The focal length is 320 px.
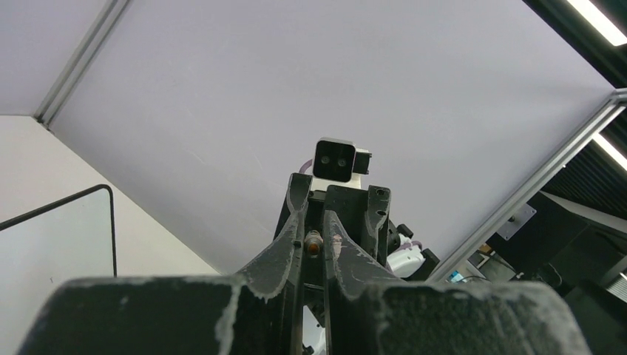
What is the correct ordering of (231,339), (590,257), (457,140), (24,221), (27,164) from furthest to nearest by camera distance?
(590,257) > (457,140) > (27,164) > (24,221) > (231,339)

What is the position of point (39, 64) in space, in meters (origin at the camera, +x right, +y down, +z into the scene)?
(-0.619, -0.253, 0.701)

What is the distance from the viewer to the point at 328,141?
337 millimetres

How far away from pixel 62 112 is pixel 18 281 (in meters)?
0.68

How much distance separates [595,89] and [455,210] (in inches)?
16.81

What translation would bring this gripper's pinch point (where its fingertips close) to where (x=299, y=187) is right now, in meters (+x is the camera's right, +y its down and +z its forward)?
(-0.015, -0.011, 0.145)

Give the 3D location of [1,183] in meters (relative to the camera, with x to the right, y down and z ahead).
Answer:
(-0.555, 0.007, 0.554)

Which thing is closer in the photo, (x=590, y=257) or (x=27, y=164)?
(x=27, y=164)

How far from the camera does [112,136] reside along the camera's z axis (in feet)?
2.67

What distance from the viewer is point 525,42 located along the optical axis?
0.73 meters

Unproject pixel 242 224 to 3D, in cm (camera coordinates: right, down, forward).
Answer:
(-19.8, 11.9, 83.4)

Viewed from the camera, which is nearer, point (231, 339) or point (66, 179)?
point (231, 339)

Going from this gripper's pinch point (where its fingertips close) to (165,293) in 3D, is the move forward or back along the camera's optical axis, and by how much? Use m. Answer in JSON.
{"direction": "back", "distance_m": 0.115}

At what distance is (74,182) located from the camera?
67.5 cm

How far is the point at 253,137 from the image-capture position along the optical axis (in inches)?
31.38

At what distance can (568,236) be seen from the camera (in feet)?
2.74

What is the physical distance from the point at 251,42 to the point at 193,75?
0.17 meters

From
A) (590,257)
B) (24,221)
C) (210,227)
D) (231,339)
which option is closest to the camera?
(231,339)

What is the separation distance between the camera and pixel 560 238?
842 mm

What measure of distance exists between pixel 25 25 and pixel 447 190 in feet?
3.19

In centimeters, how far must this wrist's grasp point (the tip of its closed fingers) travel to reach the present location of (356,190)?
16.9

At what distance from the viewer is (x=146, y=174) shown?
0.82m

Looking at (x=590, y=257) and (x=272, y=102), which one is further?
(x=590, y=257)

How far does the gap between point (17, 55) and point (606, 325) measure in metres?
5.17

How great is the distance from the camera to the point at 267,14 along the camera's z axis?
750mm

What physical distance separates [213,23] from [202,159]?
12.98 inches

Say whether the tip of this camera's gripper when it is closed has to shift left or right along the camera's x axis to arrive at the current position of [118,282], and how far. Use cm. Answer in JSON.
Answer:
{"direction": "left", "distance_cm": 2.0}
